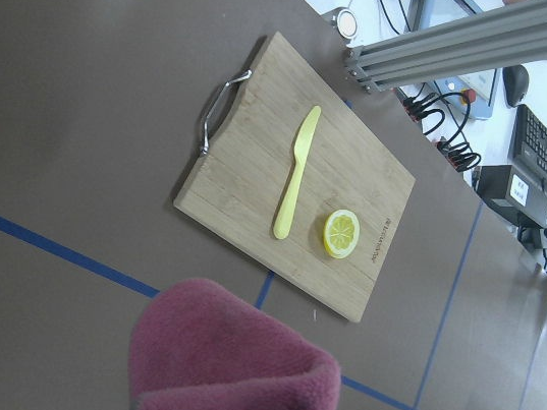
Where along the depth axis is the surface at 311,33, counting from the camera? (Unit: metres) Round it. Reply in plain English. That's 0.60 m.
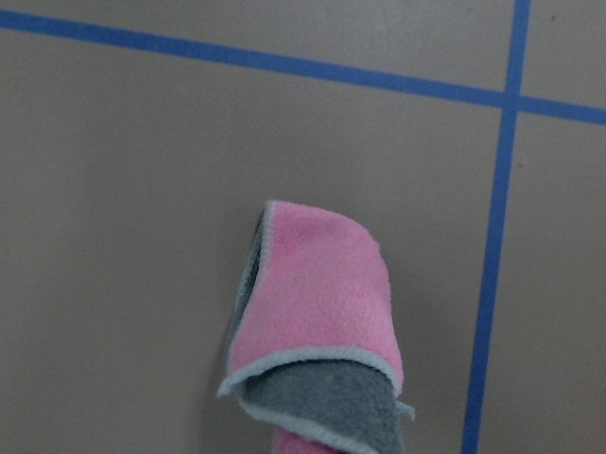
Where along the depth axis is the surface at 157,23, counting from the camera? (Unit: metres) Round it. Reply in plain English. That's 0.28 m.
